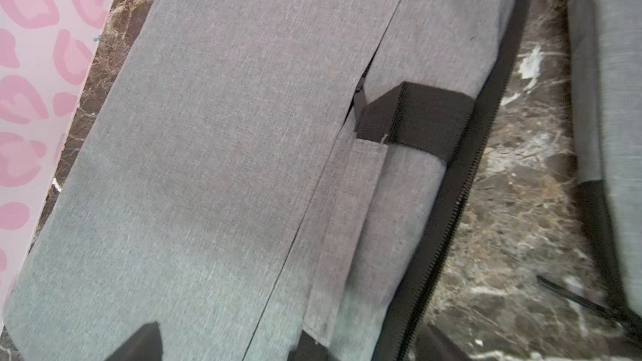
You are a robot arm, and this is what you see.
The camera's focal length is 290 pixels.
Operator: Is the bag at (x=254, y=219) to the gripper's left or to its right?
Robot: The bag at (x=254, y=219)? left.
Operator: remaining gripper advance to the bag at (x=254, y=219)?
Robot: 0.095 m in the pointing direction.
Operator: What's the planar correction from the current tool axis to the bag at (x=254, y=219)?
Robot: Go 0.021 m to the left and 0.022 m down.
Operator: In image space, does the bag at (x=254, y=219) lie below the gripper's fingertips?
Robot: No.
